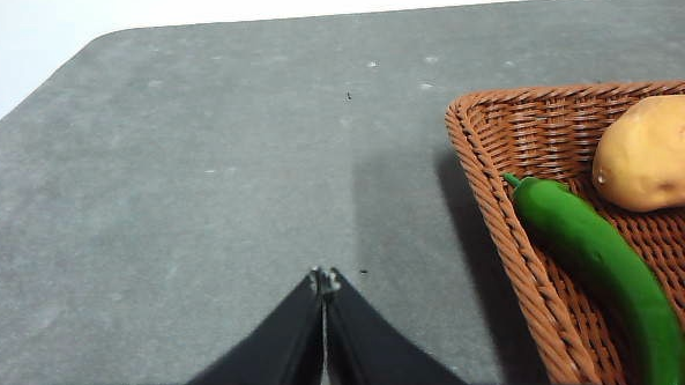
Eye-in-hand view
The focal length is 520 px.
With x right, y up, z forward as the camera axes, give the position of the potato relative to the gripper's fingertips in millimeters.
(169, 40, 149)
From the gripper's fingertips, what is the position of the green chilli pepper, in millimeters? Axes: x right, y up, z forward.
(125, -4, 121)
